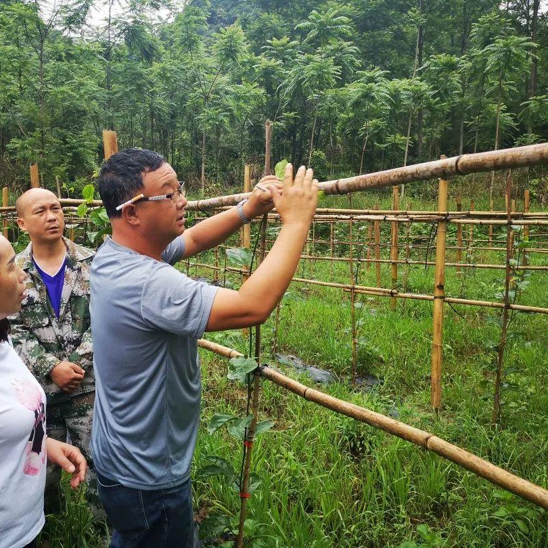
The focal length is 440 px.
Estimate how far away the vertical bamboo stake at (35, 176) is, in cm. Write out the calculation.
Opposite edges: (33, 163), (35, 188)
Real span: about 32.6 cm
Span in pixels = sqrt((35 - 33)^2 + (188 - 163)^2) = 25 px
Distance from the camera = focal length * real span / span in pixels = 440 * 32.6 / 25 = 573.8 cm
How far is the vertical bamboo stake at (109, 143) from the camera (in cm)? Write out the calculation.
Opposite edges: (106, 129), (108, 158)
Real span: about 19.5 cm
Span in pixels = sqrt((108 - 106)^2 + (158 - 129)^2) = 29 px
Distance from the camera = focal length * real span / span in pixels = 440 * 19.5 / 29 = 295.9 cm
